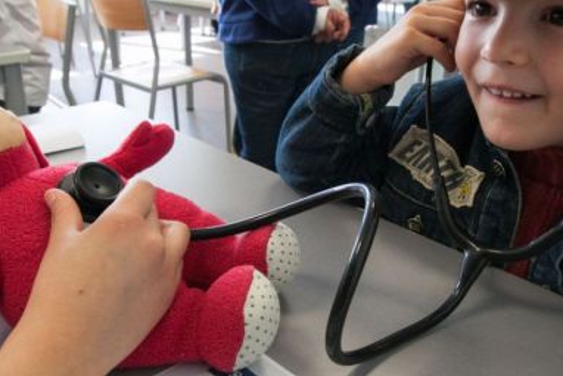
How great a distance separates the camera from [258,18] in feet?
4.36

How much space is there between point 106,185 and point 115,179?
1cm

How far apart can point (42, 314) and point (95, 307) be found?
0.11 feet

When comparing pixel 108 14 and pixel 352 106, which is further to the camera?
pixel 108 14

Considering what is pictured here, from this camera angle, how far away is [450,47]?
0.66 meters

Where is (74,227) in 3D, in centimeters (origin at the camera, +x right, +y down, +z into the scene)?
(-16, 3, 42)

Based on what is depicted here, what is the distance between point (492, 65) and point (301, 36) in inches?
33.4

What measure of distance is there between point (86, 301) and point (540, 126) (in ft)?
1.47

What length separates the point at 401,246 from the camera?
0.64 metres

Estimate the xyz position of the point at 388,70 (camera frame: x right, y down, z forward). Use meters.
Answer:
(0.14, -0.15, 0.70)

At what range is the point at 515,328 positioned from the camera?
51 centimetres

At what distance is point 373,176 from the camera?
2.66 ft

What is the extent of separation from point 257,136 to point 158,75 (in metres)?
1.17

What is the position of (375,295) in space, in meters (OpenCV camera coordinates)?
(0.09, 0.11, 0.55)

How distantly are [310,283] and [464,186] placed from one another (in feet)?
0.87

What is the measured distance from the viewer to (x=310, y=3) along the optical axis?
4.29 ft

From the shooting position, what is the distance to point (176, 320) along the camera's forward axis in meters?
0.44

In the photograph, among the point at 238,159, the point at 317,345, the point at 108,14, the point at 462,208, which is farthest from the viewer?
the point at 108,14

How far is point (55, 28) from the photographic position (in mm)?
2262

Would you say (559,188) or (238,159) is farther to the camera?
(238,159)

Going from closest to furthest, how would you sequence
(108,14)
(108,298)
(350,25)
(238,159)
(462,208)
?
(108,298) < (462,208) < (238,159) < (350,25) < (108,14)

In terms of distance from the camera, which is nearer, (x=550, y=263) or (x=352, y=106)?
(x=550, y=263)

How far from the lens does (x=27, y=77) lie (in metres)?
1.71
